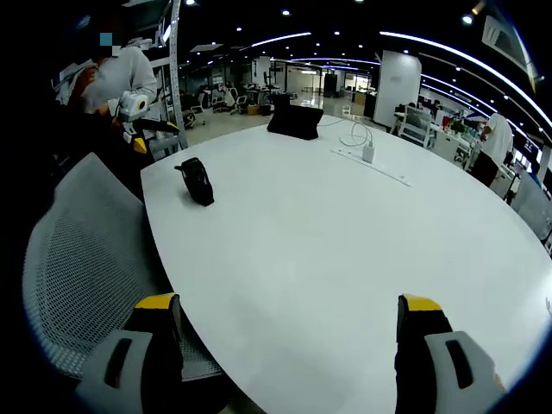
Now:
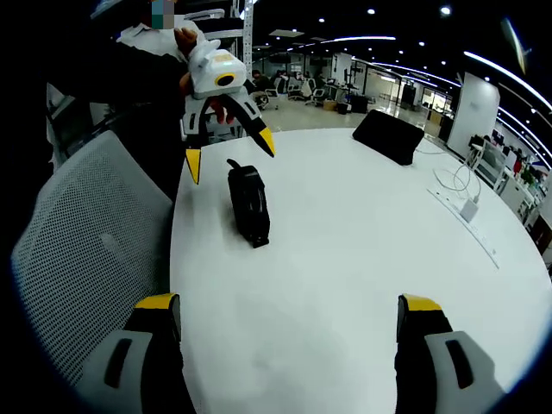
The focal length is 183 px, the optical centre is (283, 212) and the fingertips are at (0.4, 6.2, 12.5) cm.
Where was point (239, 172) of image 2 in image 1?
[187, 162]
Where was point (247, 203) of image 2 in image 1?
[196, 175]
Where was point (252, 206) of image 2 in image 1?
[199, 178]
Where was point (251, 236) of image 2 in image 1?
[202, 199]
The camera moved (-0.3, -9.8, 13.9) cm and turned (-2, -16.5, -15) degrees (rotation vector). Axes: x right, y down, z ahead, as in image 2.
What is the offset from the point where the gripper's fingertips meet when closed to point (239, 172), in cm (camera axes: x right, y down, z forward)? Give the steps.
In image 1: (187, 162)
Lens distortion: too large to triangulate
Estimated depth ≈ 23.8 cm
Right of the camera ≈ -5.9 cm
Down from the camera ≈ -5.4 cm
Offset = (right, down, depth) - fingertips = (-5.9, -5.4, 23.8) - (0.4, 6.2, 12.5) = (-6.3, -11.6, 11.3) cm
Would the fingertips close on that exact spot? no
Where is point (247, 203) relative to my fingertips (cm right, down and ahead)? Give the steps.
In image 1: (196, 175)
Lens distortion: too large to triangulate
Estimated depth ≈ 22.8 cm
Right of the camera = (x - centre x) · depth / focal length = (247 - 283) · 22.8 / 183 = -4.5 cm
Down from the camera = (y - centre y) · depth / focal length = (203 - 212) · 22.8 / 183 = -1.1 cm
Offset = (right, down, depth) - fingertips = (-4.5, -1.1, 22.8) - (0.4, 6.2, 12.5) = (-4.9, -7.3, 10.3) cm
Would the fingertips close on that exact spot? no
